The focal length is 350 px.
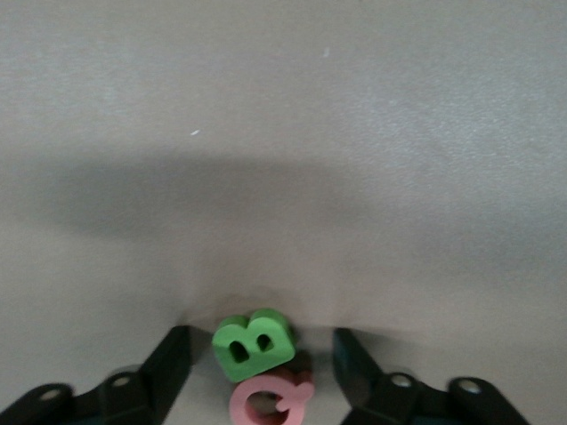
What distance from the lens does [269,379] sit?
0.472 ft

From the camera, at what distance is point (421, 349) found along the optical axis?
145mm

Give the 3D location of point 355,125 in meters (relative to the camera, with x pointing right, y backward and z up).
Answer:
(0.028, -0.134, 0.034)

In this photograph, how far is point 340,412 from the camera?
15.2 centimetres

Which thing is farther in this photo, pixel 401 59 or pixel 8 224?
pixel 8 224

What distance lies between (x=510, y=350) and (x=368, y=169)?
97mm

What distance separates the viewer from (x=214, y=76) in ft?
0.441

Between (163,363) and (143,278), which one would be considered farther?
(143,278)

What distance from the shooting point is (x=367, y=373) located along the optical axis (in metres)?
0.113

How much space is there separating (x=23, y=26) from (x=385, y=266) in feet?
0.572

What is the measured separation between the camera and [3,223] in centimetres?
15.0

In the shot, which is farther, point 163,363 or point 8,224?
point 8,224

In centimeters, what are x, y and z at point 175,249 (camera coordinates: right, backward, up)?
(-4.6, -14.6, -1.6)

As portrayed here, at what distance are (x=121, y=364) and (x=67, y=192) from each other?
0.081m

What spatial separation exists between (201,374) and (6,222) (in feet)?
0.357

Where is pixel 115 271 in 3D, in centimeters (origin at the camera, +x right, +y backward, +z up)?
(-7.3, -14.9, -2.6)

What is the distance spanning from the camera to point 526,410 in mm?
146

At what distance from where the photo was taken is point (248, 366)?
143mm

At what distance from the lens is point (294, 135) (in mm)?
136

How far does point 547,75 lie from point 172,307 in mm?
175

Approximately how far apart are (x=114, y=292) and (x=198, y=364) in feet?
0.160
